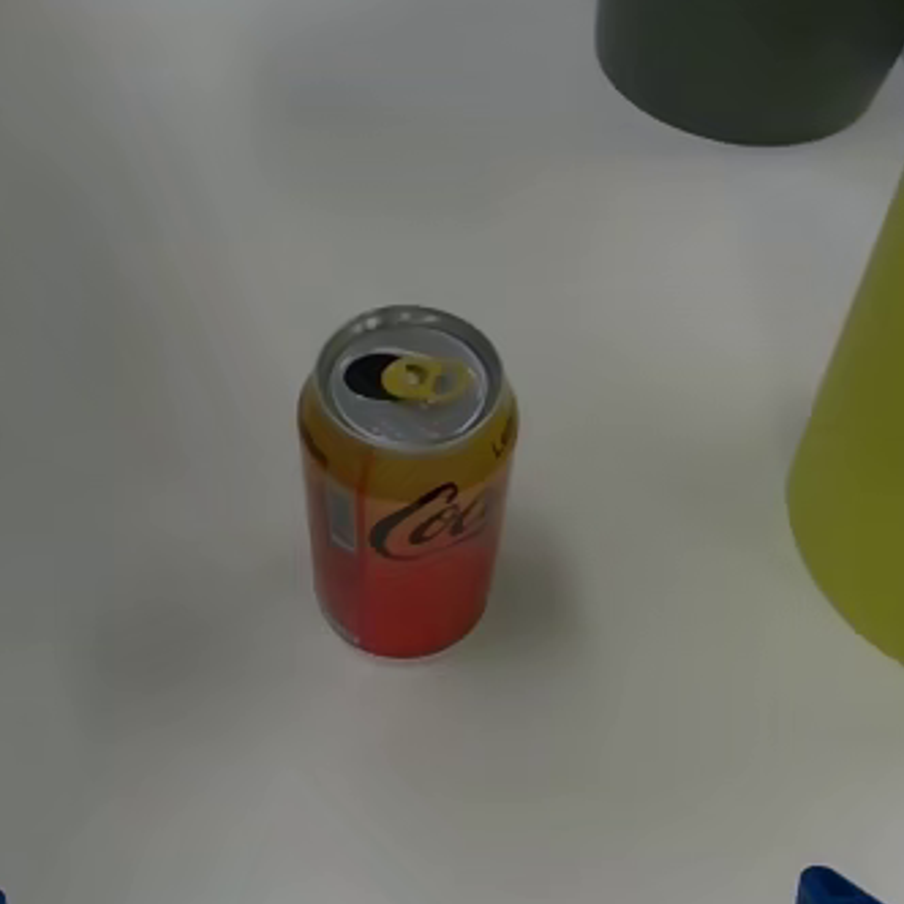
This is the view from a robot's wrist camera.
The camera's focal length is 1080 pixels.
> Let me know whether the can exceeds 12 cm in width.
Nope
